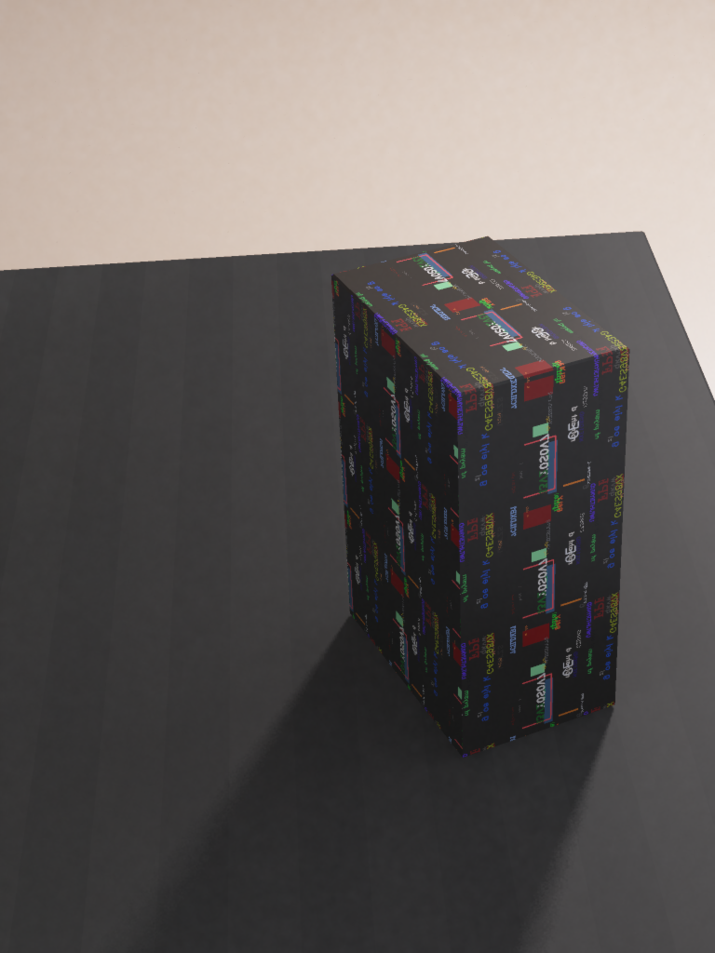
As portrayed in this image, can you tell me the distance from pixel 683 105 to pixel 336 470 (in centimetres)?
208.1

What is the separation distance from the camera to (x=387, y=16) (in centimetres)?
322.0

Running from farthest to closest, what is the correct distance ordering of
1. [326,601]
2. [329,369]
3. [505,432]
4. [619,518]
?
[329,369] → [326,601] → [619,518] → [505,432]

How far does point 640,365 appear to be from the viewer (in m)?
0.96

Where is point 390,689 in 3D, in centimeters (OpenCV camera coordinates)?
(1.3, 8.5, 75.0)

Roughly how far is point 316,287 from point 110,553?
26.7 cm

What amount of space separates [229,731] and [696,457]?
0.28 metres

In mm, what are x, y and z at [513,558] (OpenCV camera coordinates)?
(56, 30, 674)

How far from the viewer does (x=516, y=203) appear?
8.409 feet

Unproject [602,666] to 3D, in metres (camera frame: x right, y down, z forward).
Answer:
(0.094, 0.073, 0.721)

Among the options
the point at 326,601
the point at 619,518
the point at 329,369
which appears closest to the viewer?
the point at 619,518

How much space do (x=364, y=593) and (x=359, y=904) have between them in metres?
0.15

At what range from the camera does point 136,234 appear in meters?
2.53

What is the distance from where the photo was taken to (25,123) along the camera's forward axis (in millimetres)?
2881

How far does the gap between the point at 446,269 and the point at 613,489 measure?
0.343 feet

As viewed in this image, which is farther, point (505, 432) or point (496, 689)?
point (496, 689)

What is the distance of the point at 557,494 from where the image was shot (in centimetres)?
66.8

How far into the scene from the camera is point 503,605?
0.68m

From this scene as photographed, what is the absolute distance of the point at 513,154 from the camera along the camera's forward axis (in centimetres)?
270.1

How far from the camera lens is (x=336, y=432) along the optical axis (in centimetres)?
91.7

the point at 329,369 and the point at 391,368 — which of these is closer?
the point at 391,368

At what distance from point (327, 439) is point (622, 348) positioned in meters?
0.28
